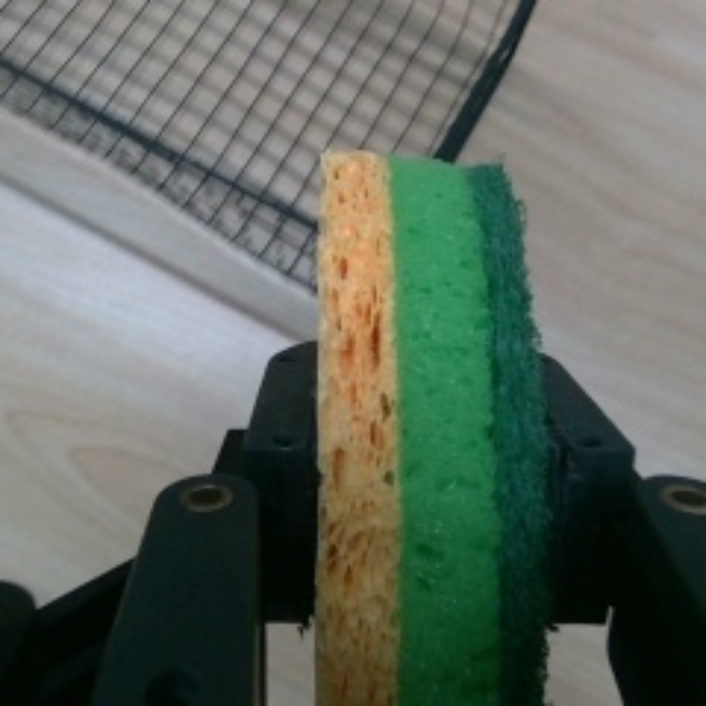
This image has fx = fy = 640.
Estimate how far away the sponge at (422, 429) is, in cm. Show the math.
True span ≈ 2.6 cm
Opposite edges: (319, 429), (545, 429)
Apparent span = 545 - 319 = 226 px
Distance = focal length · true span / apparent span = 640 · 2.6 / 226 = 7.4 cm
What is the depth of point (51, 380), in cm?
24.4
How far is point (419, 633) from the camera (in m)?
0.070
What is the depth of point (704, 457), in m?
0.252
